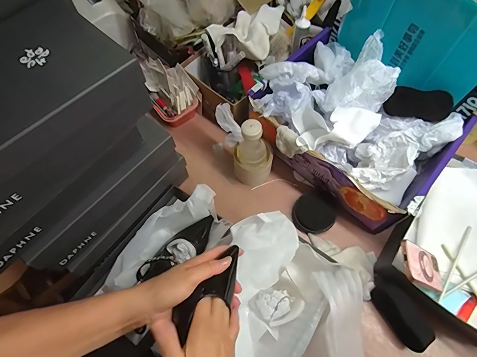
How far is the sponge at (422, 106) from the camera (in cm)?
63.6
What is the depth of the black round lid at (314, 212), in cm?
67.2
